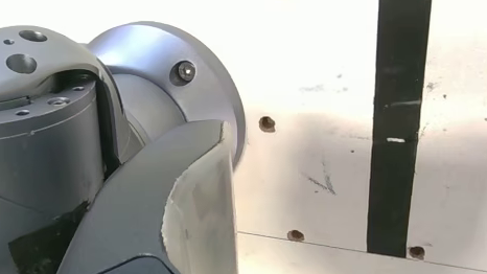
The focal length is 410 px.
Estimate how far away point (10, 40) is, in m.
0.125
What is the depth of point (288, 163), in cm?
22.0
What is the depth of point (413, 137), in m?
0.189
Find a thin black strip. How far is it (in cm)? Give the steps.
Location: (402, 99)
Edge pixels: (373, 98), (422, 101)
Size in the image = √((422 - 373)² + (101 - 98)²) = 49 px
Real size ≈ 2.1 cm
Depth = focal length × real size / size in the image = 410 × 2.1 / 49 = 17.6 cm
